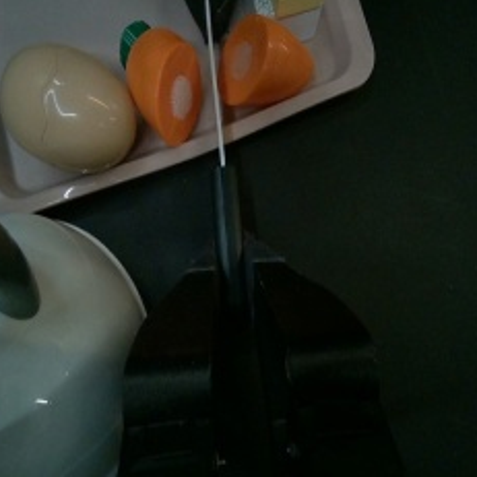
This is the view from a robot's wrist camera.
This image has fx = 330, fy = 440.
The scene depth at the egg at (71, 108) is 5.7 inches.
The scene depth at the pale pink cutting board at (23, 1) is 7.7 inches.
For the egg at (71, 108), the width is 2.4 inches.
